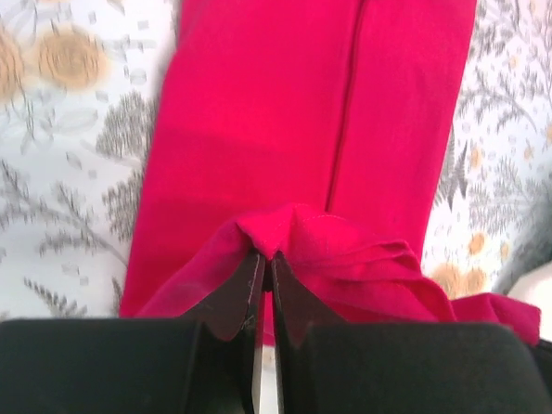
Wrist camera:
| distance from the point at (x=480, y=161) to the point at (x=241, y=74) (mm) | 237 |
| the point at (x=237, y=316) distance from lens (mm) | 79 |
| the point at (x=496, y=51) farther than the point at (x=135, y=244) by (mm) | 119 |
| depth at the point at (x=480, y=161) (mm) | 331 |
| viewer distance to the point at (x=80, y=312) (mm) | 199 |
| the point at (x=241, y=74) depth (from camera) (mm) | 219 |
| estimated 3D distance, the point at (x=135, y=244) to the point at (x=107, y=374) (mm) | 186 |
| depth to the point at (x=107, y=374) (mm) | 30 |
